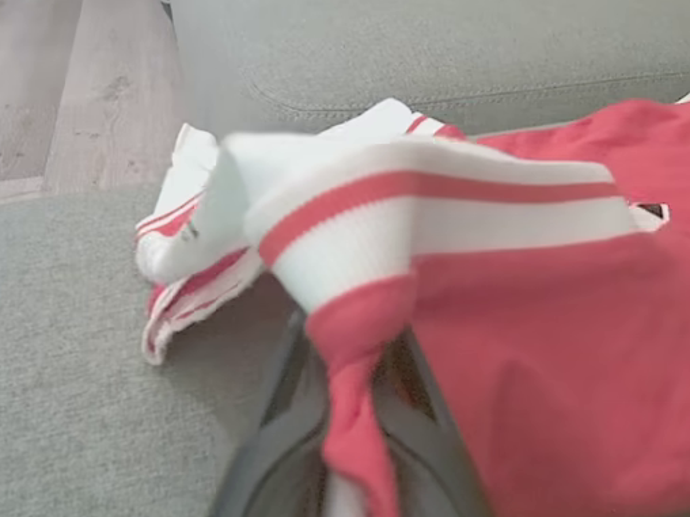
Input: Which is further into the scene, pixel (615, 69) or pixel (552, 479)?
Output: pixel (615, 69)
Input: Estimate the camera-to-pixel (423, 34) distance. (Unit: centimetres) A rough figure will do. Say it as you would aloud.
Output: fifty-five centimetres
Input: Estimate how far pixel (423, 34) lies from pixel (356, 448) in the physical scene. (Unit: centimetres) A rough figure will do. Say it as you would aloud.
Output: fifty-three centimetres
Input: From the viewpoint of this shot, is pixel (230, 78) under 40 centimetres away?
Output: no
